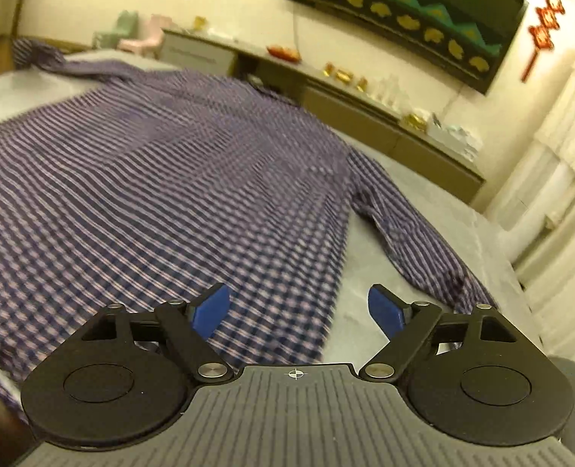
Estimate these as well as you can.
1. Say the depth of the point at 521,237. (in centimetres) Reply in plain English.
It's about 127 cm away.
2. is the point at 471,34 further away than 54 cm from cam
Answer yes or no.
yes
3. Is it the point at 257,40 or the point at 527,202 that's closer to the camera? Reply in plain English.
Should be the point at 527,202.
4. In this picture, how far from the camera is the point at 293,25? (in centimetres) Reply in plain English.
Estimated at 148 cm.
